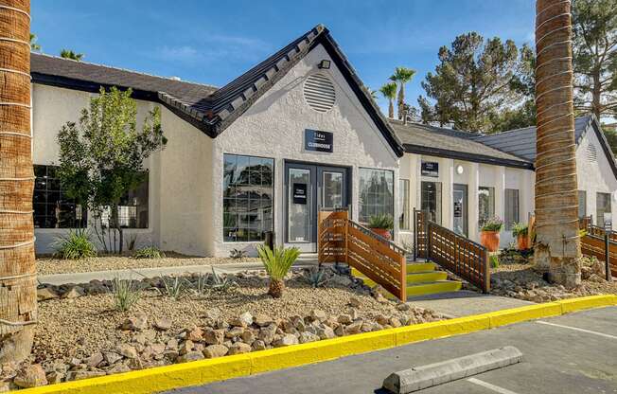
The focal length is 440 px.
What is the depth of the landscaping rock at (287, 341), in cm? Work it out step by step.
Edges: (273, 342), (298, 338)
True span ≈ 30.7 cm
Span in the image = sqrt((298 - 273)^2 + (342 - 338)^2) = 25 px
Distance from the camera = focal length * true span / span in the image = 440 * 30.7 / 25 = 540.3 cm
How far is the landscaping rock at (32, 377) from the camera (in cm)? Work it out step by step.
Edges: (13, 380), (47, 380)
True span ≈ 31.3 cm
Span in the image = 47 - 13 = 34 px
Distance from the camera = focal length * true span / span in the image = 440 * 31.3 / 34 = 405.1 cm
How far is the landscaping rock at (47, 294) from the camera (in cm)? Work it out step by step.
Edges: (37, 299), (58, 295)
True span ≈ 27.9 cm
Span in the image = sqrt((58 - 37)^2 + (299 - 295)^2) = 21 px
Distance from the camera = focal length * true span / span in the image = 440 * 27.9 / 21 = 584.6 cm
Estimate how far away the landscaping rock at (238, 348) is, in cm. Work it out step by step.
Edges: (228, 350), (250, 346)
True span ≈ 25.6 cm
Span in the image = sqrt((250 - 228)^2 + (350 - 346)^2) = 22 px
Distance from the camera = focal length * true span / span in the image = 440 * 25.6 / 22 = 512.0 cm
